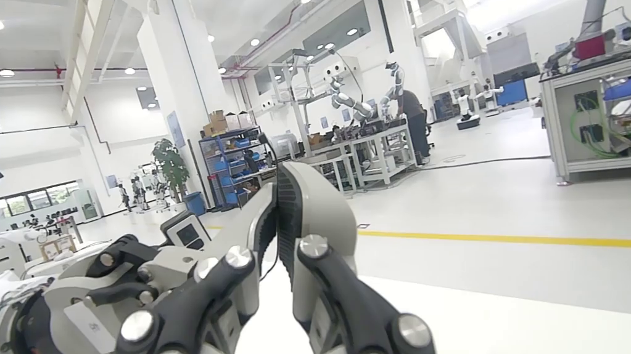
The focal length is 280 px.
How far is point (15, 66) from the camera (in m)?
6.380
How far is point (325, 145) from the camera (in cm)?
455.5
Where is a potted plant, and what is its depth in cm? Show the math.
Position in the image: (168, 157)
Edges: (158, 141), (185, 190)
Span in pixels = √((185 - 158)² + (190 - 141)²) = 56 px
Physical span ≈ 103.0 cm
Depth = focal length · physical span / span in pixels = 280 · 103.0 / 56 = 515.0 cm
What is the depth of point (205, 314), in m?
0.081
